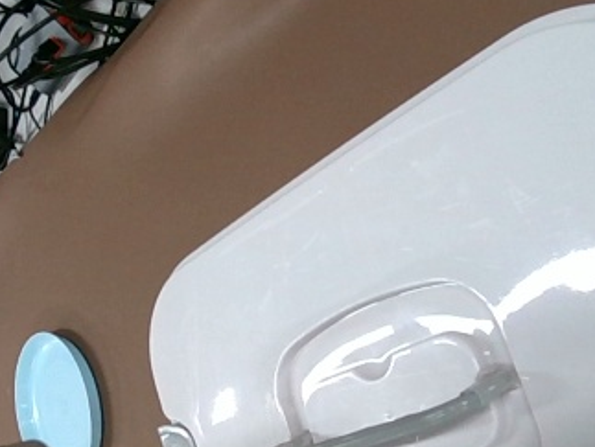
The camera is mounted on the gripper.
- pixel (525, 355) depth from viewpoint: 27 cm
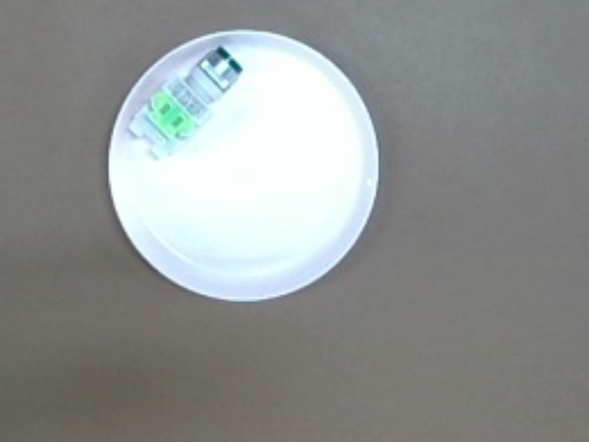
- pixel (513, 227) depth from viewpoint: 63 cm
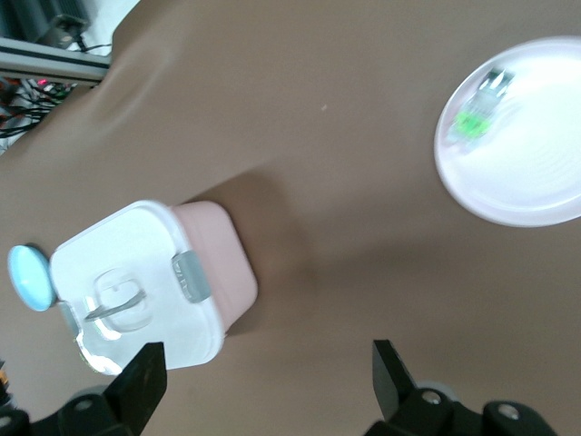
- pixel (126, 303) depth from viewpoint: 49 cm
